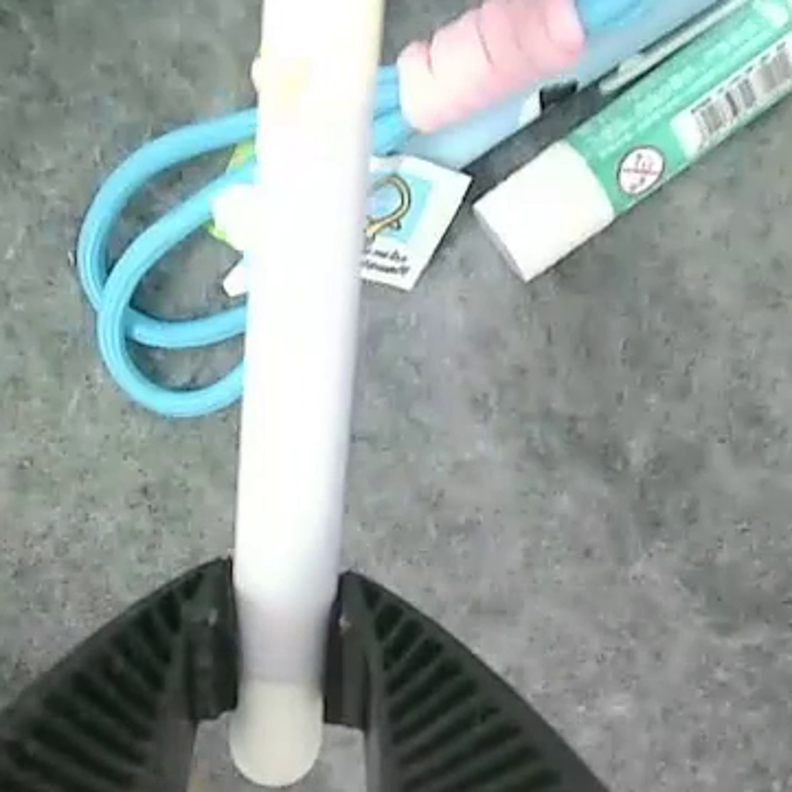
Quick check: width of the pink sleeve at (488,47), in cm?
roughly 1.5 cm
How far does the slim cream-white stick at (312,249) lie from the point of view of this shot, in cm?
Approximately 11.4 cm.
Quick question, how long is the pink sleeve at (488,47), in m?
Best guess, 0.031 m.
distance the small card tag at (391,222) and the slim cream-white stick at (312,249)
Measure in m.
They're about 0.093 m apart.
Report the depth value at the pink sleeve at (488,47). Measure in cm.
16.1 cm.
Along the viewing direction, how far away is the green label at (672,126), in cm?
Roughly 19.1 cm.
